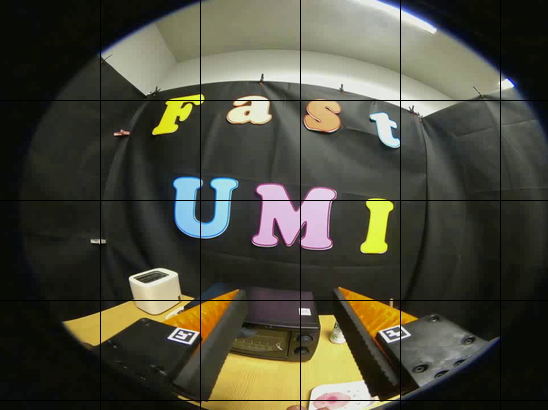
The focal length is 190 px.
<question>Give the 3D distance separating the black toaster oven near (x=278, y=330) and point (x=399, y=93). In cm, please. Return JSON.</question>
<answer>{"answer_cm": 197.9}</answer>
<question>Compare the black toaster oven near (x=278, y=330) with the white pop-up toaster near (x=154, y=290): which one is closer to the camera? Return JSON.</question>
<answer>{"answer": "black toaster oven"}</answer>
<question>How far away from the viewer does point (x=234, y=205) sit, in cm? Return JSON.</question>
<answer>{"answer_cm": 82.2}</answer>
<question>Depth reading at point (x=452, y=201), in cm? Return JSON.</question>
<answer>{"answer_cm": 75.7}</answer>
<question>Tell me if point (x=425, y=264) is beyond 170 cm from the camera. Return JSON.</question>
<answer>{"answer": false}</answer>
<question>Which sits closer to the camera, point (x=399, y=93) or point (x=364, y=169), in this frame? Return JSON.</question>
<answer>{"answer": "point (x=364, y=169)"}</answer>
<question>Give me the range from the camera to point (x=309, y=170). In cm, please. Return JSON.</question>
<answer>{"answer_cm": 85.9}</answer>
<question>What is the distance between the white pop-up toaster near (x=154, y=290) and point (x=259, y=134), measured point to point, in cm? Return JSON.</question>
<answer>{"answer_cm": 91.3}</answer>
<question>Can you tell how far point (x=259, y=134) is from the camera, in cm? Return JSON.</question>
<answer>{"answer_cm": 88.2}</answer>
